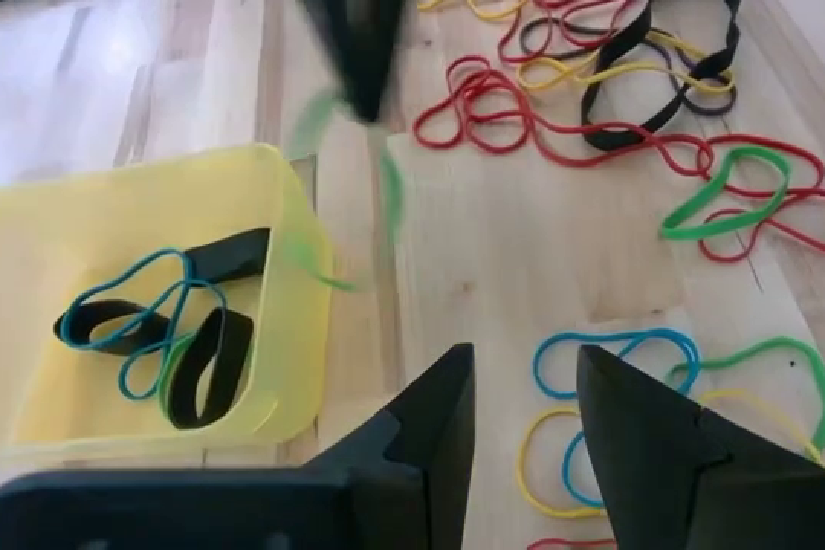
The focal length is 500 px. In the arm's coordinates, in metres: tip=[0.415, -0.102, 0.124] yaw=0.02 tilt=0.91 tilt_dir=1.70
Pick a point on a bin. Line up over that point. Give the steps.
Bin: at (142, 291)
Spot straight below the gripper: (546, 464)
Gap right in the picture ≈ -0.217 m
Gap up in the picture ≈ 0.096 m
Picture right, in the arm's axes = (cos(yaw), sin(yaw)) = (cos(0.02), sin(0.02)) = (1.000, 0.020)
Picture up, in the arm's axes = (-sin(yaw), cos(yaw)) = (-0.020, 1.000)
Move = gap right * picture right + gap up * picture up = -0.217 * (1.000, 0.020) + 0.096 * (-0.020, 1.000) = (-0.219, 0.092) m
Goal = tip + move = (0.415, -0.102) + (-0.219, 0.092) = (0.196, -0.010) m
Length of the move = sqrt((-0.219)^2 + 0.092^2) = 0.238 m
Lined up before moving (within 0.02 m)? 0.238 >= 0.02, so no
